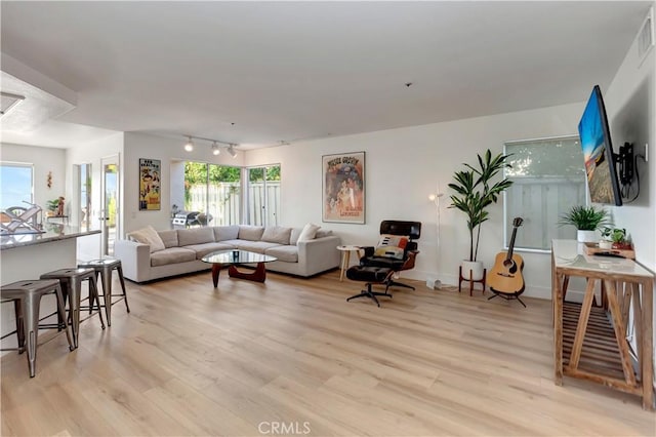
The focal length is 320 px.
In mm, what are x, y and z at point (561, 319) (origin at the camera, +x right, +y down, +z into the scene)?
(1687, 731, 2293)

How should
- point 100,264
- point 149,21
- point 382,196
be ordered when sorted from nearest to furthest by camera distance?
point 149,21
point 100,264
point 382,196

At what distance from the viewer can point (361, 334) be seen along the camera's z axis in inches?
124

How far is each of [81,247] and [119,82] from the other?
5786mm

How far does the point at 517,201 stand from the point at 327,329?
341cm

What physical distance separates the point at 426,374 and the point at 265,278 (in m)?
3.53

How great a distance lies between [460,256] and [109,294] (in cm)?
473

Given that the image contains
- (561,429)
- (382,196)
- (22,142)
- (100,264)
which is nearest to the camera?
(561,429)

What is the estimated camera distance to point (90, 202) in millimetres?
7172

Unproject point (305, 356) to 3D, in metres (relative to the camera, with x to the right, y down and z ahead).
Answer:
(-0.19, 1.17, 2.69)

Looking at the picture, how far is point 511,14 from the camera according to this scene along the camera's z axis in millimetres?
2207

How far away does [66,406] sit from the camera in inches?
79.4

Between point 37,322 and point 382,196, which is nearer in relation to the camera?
point 37,322

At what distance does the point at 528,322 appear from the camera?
137 inches

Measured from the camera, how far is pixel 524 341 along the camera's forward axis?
300 centimetres

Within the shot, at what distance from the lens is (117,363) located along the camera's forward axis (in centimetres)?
256

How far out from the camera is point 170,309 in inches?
153

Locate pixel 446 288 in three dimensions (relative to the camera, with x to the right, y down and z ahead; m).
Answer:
(1.82, 1.08, 4.86)

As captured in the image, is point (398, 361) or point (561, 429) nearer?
point (561, 429)

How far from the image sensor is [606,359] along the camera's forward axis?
240cm

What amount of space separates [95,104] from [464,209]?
5.22m

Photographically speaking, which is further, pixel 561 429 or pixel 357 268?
pixel 357 268

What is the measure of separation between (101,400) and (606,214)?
5.12 m
